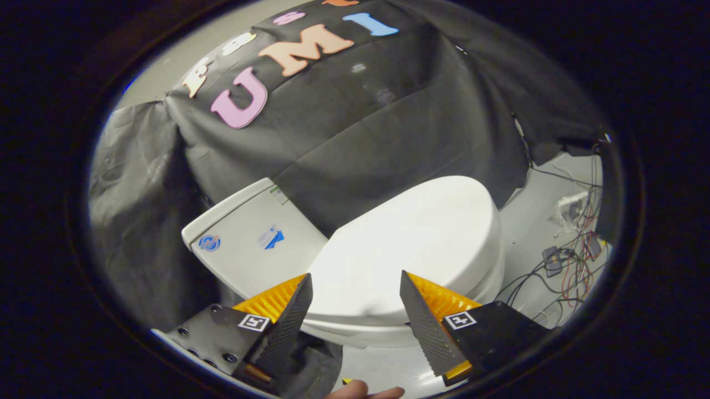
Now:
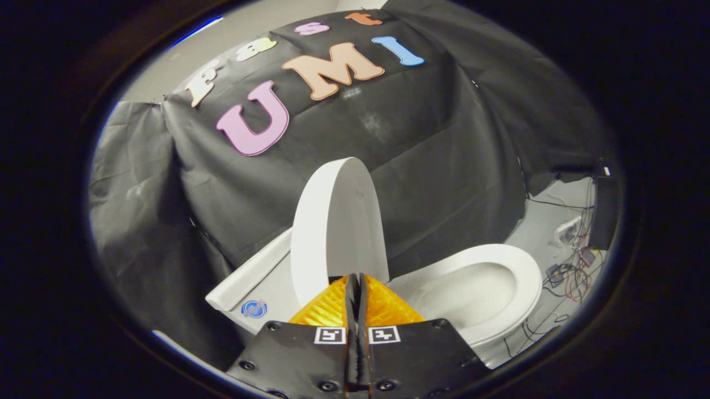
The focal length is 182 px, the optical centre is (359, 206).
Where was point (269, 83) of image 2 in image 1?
[250, 68]
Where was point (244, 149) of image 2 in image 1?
[234, 123]
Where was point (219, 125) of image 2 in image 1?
[213, 108]
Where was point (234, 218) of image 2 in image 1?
[228, 182]
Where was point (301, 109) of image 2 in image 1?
[277, 85]
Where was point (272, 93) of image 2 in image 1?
[252, 76]
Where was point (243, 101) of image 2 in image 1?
[230, 86]
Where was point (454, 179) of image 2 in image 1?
[432, 137]
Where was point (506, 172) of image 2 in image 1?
[500, 135]
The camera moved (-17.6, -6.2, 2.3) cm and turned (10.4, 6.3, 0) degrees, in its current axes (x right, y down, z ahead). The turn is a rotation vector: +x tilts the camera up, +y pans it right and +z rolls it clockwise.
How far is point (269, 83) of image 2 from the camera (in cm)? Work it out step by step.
Same point in image 1: (250, 68)
Lens distortion: too large to triangulate
Estimated depth ≈ 47.7 cm
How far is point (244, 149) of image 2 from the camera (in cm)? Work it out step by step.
Same point in image 1: (234, 123)
Lens distortion: too large to triangulate
Estimated depth ≈ 55.2 cm
